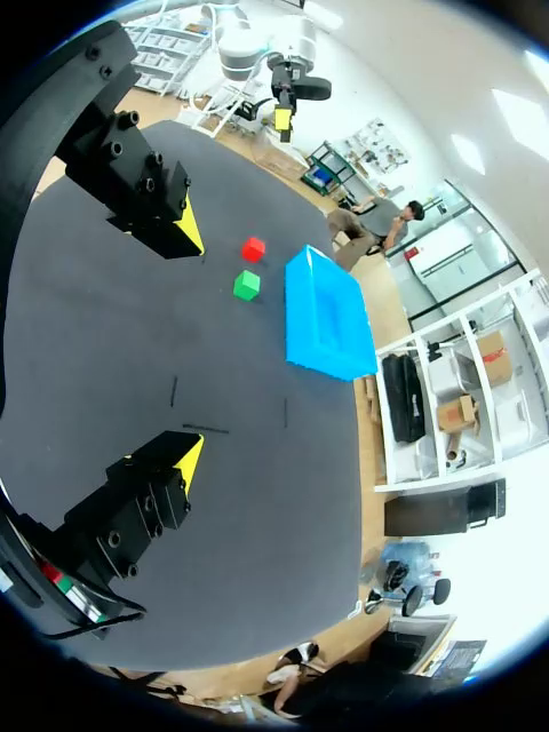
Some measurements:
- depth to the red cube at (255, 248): 0.40 m
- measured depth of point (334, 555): 0.29 m
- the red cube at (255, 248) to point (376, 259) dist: 3.82 m
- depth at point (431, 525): 1.14 m
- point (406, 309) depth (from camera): 3.59 m
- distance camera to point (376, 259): 3.59 m
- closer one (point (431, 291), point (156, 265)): Point (156, 265)
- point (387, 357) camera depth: 1.87 m
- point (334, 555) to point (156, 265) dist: 0.53 m
